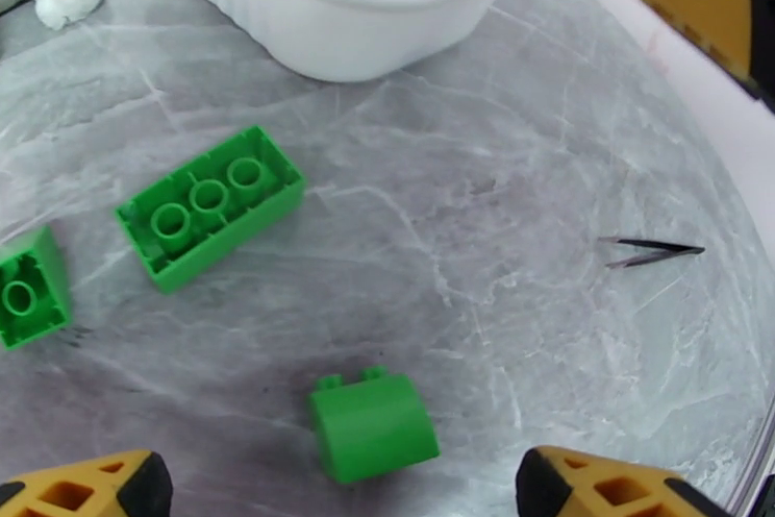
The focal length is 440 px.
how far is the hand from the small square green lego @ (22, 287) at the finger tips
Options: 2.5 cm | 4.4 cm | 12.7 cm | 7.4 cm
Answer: 12.7 cm
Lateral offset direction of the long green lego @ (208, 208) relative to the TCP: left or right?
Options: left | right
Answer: left
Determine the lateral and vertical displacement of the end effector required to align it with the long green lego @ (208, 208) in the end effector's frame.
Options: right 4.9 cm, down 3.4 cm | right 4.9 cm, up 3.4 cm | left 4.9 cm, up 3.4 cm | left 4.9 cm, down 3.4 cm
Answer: left 4.9 cm, up 3.4 cm
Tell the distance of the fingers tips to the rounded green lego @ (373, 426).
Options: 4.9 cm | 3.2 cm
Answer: 3.2 cm
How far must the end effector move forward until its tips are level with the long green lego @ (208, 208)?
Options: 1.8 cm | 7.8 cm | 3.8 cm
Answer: 7.8 cm
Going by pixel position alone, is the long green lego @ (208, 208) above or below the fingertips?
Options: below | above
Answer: above
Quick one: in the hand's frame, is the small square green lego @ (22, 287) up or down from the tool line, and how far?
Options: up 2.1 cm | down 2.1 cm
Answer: up 2.1 cm
